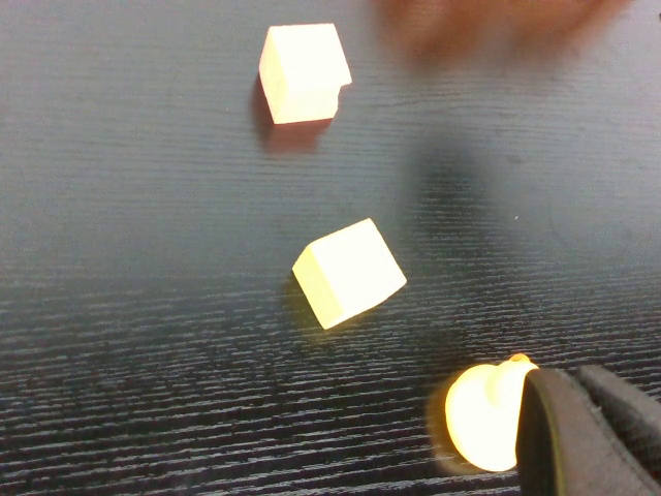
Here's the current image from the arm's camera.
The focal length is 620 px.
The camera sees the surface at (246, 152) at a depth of 14 in.
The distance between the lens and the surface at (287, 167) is 14 in.
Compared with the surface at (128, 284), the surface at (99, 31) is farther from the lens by 2 in.
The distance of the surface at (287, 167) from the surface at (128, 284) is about 4 in.
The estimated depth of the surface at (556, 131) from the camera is 16 in.
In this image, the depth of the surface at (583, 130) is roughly 17 in.
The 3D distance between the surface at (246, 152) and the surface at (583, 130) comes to 9 in.
